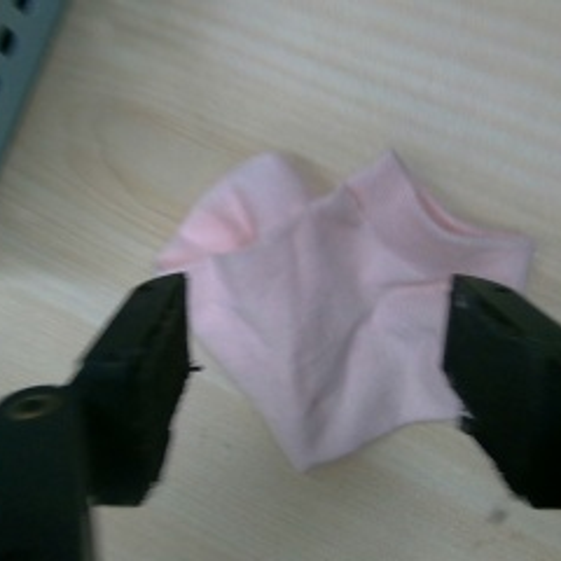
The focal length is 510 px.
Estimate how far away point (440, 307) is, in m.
0.167
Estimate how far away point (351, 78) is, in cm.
16.8
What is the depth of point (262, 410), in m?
0.177
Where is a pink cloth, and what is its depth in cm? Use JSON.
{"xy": [319, 274], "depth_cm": 17.2}
